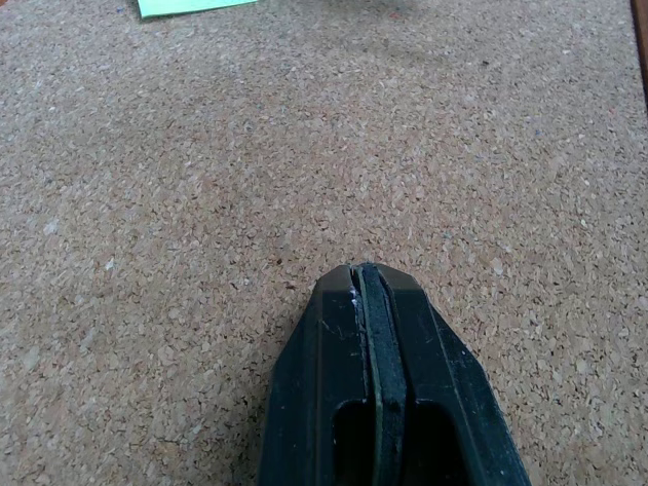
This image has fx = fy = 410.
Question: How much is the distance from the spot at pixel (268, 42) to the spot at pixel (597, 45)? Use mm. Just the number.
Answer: 126

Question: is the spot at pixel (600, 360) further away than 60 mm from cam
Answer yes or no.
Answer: yes

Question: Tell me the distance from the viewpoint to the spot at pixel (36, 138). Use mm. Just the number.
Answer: 135

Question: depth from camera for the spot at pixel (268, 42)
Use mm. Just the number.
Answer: 159

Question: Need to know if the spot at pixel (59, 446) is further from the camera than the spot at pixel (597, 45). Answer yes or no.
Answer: no

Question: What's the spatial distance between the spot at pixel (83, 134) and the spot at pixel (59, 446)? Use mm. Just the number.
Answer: 98

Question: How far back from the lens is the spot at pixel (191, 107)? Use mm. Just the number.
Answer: 141

